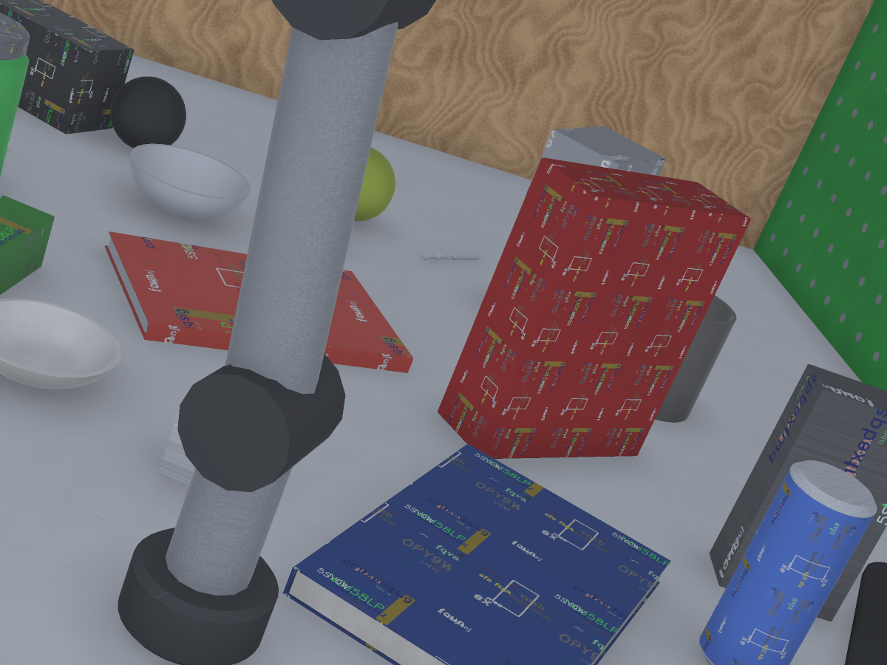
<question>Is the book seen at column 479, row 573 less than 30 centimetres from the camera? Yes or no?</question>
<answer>no</answer>
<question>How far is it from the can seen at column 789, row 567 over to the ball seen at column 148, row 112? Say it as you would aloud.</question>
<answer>seventy centimetres</answer>
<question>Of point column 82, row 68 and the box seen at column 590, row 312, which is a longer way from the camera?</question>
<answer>point column 82, row 68</answer>
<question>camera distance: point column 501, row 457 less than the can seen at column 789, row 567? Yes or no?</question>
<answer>no</answer>
